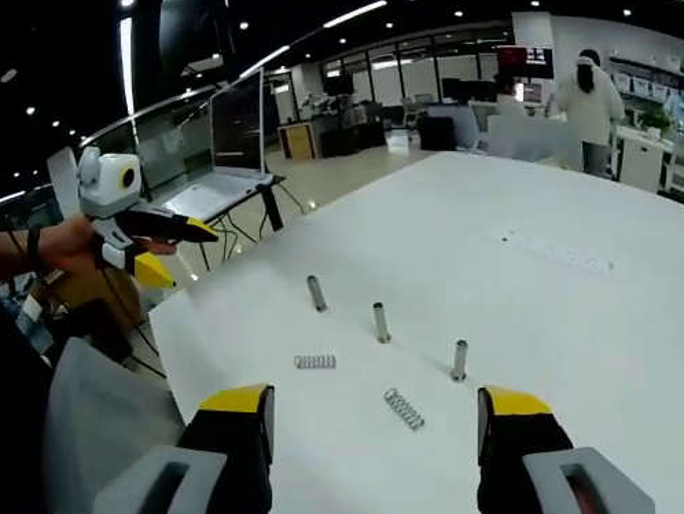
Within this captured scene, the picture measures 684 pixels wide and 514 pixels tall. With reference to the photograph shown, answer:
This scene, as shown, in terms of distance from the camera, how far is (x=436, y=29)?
13.993 ft

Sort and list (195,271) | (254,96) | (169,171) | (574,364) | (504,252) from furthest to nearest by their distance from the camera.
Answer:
1. (169,171)
2. (195,271)
3. (254,96)
4. (504,252)
5. (574,364)

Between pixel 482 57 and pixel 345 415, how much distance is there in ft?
20.397

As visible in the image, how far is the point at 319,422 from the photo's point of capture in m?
0.271

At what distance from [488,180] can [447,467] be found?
0.772m

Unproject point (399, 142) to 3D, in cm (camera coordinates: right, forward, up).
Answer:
(100.5, 494.6, 210.1)

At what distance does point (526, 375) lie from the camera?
0.251 metres

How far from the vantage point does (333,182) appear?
3704mm

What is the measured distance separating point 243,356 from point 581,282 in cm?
52.0

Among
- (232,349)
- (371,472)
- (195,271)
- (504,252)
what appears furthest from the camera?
(195,271)

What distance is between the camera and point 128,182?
0.850ft

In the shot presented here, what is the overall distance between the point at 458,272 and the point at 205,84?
6594 mm

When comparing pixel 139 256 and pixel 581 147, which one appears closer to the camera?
pixel 139 256

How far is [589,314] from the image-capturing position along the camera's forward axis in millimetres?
284

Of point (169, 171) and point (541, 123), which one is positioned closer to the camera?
point (541, 123)

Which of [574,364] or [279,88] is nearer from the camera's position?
[574,364]

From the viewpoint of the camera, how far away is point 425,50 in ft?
15.133

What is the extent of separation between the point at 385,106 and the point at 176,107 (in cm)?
440.4

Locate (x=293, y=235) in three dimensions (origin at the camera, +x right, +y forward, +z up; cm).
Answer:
(-11.5, 67.9, 5.0)

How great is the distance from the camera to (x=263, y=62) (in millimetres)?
5168

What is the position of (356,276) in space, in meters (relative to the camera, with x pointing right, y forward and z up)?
(0.024, 0.484, -0.033)

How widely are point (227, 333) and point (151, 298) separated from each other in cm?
202.1

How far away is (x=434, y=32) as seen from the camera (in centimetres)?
431.5
